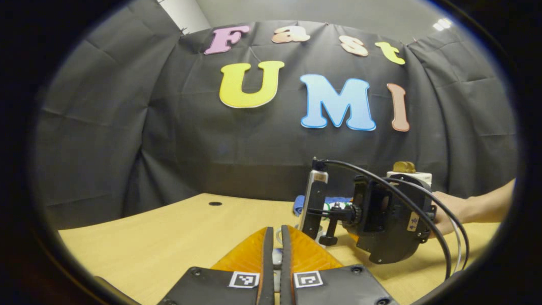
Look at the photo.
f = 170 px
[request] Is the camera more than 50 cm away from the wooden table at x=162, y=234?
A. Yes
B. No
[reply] B
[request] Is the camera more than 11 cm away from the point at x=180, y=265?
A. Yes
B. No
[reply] A
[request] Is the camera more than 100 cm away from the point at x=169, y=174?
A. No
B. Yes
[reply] A
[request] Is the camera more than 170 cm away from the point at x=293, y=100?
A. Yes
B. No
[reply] B
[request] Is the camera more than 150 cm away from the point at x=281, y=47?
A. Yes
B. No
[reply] B
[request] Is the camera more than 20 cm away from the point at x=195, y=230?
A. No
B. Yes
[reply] B
